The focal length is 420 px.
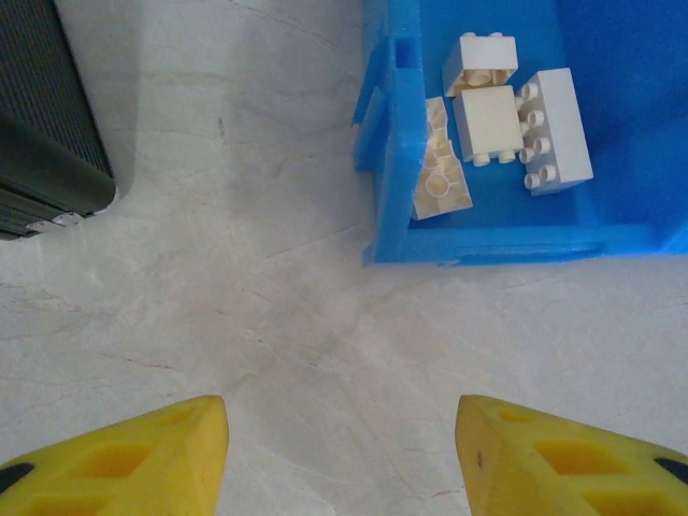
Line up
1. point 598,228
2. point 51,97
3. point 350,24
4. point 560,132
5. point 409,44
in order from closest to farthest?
point 409,44 < point 51,97 < point 598,228 < point 560,132 < point 350,24

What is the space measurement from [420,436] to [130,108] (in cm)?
25.3

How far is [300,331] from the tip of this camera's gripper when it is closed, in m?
0.148

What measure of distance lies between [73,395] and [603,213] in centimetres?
32.0

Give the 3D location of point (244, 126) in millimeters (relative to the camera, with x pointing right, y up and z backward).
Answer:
(-55, 79, -249)

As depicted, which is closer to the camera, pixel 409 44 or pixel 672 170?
pixel 409 44

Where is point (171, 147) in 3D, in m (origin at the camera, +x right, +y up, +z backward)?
(-0.096, 0.065, -0.243)

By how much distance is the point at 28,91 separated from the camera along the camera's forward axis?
0.529 feet

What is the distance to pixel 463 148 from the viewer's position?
0.821 ft

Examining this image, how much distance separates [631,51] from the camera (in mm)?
230

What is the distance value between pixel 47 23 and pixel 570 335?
33.5 centimetres

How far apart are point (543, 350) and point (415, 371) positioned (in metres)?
0.079

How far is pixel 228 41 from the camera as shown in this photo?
25.3 centimetres

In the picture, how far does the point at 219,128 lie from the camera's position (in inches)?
9.73

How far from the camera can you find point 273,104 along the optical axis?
25.2 centimetres

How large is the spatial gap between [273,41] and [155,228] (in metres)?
0.133

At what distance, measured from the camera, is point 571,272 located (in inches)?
10.13

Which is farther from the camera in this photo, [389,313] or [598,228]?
[389,313]

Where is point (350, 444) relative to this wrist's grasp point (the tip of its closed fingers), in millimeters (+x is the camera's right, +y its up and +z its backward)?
(7, -68, -142)

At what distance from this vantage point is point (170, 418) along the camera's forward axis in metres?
0.079

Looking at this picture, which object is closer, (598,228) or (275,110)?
(598,228)

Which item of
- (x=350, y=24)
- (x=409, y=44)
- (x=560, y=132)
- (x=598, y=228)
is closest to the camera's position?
(x=409, y=44)

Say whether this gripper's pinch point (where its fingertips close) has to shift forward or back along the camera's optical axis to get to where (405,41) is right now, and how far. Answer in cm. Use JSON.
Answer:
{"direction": "forward", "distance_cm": 5.1}

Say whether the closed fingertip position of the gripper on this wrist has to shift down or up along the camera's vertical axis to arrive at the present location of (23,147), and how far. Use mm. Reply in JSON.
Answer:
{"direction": "up", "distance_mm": 75}

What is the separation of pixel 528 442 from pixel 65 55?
0.267 m

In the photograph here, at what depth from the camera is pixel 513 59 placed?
230 millimetres

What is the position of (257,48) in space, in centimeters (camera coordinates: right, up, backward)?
(-4.9, 12.8, -25.5)
